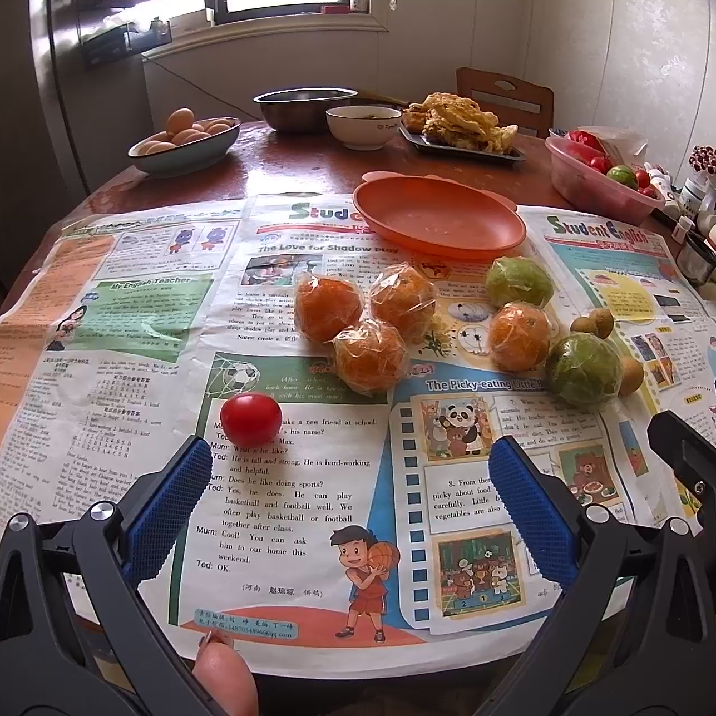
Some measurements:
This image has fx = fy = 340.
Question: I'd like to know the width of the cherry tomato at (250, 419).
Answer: 30 mm

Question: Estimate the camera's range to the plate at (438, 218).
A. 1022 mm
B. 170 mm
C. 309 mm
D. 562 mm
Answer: C

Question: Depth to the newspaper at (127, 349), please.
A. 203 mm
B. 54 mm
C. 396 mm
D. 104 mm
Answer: A

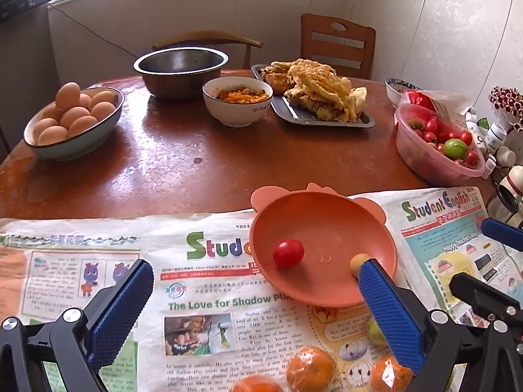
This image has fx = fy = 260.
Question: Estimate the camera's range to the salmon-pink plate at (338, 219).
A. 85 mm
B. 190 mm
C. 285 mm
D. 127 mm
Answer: C

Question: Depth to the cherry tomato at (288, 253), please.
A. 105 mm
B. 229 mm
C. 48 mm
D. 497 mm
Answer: B

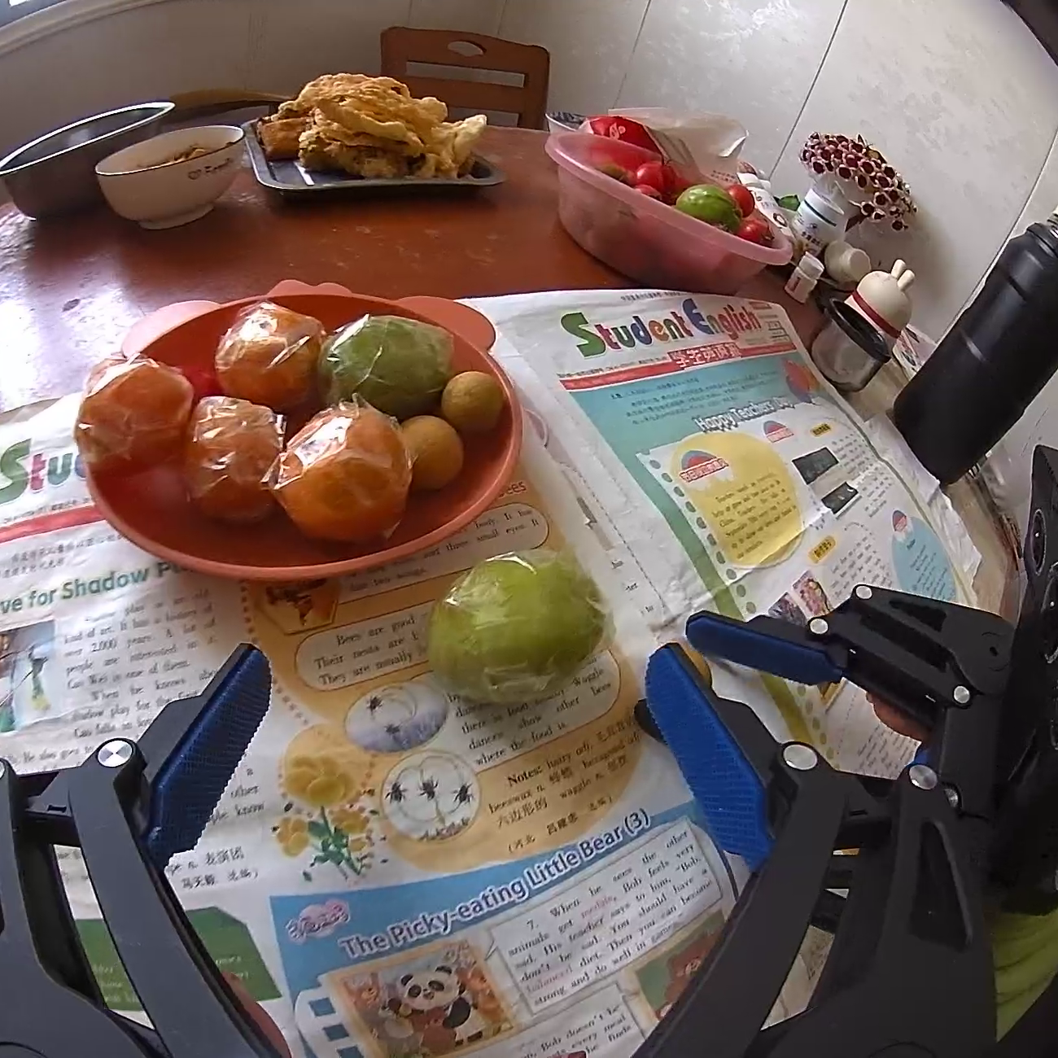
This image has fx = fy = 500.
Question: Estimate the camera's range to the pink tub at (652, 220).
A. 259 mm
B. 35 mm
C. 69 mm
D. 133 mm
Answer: A

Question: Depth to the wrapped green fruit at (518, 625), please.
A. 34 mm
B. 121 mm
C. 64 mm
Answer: B

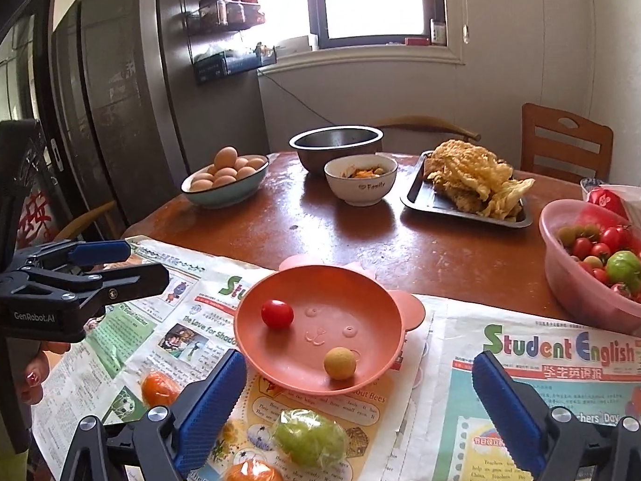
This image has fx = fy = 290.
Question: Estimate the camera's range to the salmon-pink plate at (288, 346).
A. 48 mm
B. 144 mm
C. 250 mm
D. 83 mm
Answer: C

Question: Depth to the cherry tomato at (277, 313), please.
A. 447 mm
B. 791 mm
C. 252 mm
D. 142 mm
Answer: C

